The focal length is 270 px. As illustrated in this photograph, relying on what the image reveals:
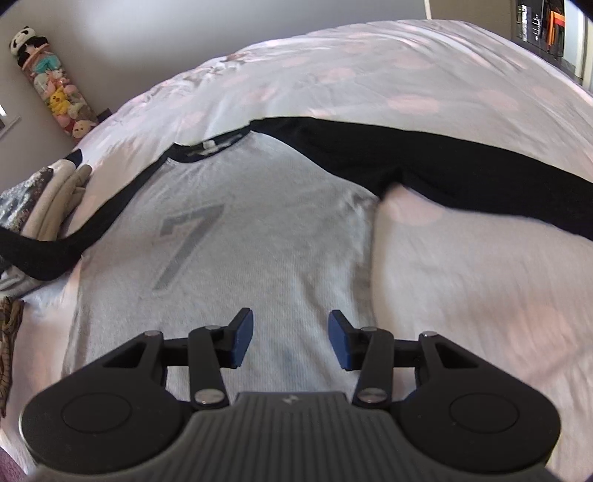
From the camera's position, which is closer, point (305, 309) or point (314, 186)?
point (305, 309)

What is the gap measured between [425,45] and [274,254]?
49.7cm

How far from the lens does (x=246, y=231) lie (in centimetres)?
26.5

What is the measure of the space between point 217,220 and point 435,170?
0.226 meters

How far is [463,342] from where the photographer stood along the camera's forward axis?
0.148m

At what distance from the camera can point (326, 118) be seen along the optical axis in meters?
0.322

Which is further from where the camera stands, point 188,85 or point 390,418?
point 188,85

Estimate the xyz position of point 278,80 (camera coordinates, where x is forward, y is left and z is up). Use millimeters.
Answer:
(454, 25, 319)

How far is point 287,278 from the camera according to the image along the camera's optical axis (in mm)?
222

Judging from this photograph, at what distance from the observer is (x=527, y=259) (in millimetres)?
153

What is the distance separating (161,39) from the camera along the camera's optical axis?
1.228 meters

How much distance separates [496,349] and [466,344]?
2.3cm

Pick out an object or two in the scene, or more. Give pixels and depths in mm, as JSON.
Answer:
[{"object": "grey shirt", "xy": [230, 237], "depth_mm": 269}]

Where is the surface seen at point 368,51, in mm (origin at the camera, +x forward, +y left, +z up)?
(416, -148, 378)

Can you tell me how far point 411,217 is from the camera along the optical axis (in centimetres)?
21.0

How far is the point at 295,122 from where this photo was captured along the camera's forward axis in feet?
1.071

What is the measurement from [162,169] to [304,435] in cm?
44.9

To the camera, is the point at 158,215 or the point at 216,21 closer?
the point at 158,215
